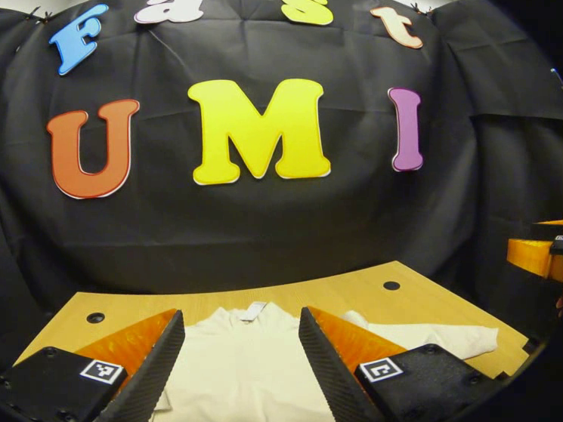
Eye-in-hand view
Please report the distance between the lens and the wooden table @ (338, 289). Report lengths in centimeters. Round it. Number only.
62
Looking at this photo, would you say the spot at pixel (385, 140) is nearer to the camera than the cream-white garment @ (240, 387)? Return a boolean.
false
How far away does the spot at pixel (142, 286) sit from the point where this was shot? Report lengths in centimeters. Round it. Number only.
57
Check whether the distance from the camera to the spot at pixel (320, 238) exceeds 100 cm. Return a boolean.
false
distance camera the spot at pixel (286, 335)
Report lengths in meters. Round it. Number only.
0.43
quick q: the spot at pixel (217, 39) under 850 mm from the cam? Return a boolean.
true
